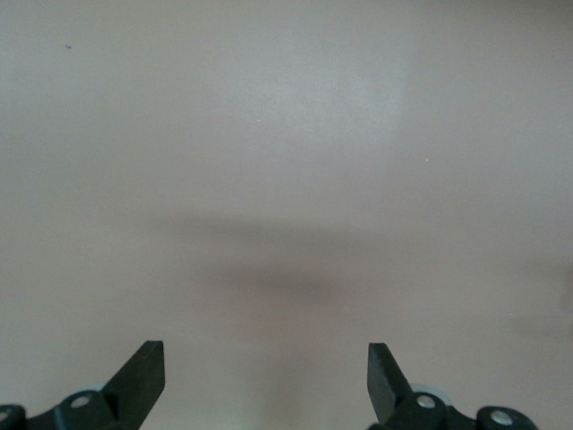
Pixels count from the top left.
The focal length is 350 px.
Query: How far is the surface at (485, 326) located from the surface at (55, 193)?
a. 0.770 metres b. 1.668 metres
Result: a
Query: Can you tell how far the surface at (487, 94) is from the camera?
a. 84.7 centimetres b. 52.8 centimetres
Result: b
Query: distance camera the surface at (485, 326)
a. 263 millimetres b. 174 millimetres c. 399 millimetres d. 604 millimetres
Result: d
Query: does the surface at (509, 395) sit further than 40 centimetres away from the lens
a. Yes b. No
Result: a
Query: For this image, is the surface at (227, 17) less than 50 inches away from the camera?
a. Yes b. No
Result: a
